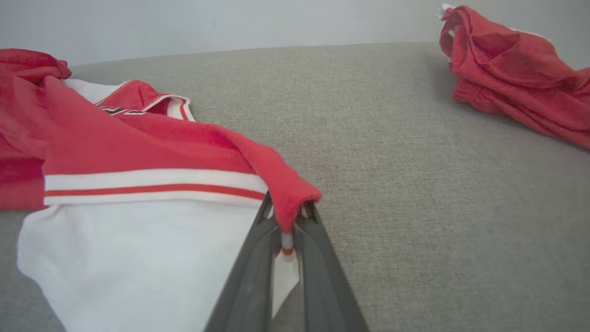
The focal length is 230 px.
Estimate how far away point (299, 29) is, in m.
0.460
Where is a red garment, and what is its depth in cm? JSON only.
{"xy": [517, 82], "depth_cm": 16.5}
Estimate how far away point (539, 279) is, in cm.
11.3
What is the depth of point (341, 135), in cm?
18.2
